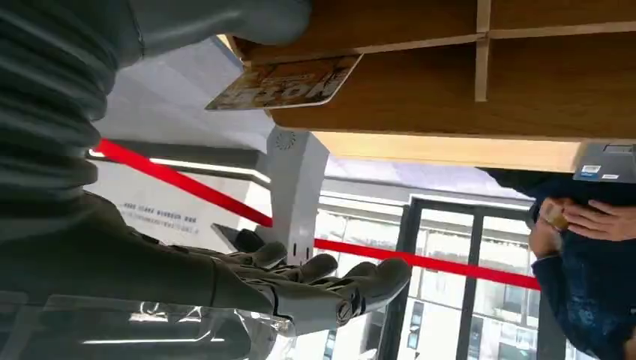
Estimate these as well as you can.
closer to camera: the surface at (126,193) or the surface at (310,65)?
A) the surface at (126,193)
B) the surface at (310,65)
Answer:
B
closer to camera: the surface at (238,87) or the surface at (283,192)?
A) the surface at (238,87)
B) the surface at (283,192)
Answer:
A
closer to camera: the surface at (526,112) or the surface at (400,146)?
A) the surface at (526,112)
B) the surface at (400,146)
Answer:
A
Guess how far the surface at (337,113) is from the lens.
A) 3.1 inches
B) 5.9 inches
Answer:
B
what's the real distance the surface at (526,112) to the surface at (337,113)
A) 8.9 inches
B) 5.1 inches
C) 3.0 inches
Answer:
C
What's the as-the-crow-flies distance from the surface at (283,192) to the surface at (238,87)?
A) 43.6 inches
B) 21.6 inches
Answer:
A
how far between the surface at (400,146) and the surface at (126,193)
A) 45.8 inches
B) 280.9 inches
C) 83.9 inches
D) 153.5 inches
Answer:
D
